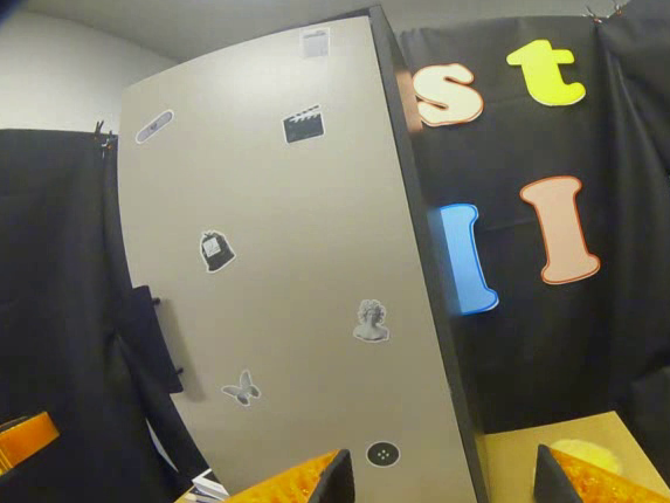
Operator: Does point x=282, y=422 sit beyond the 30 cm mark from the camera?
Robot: yes
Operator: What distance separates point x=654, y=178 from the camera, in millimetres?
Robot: Estimated at 608 mm.
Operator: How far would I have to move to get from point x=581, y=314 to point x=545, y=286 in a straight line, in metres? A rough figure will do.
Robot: I'd say 0.13 m.
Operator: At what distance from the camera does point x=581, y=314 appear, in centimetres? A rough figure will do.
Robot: It's about 75 cm away.
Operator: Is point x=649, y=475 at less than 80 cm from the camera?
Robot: yes
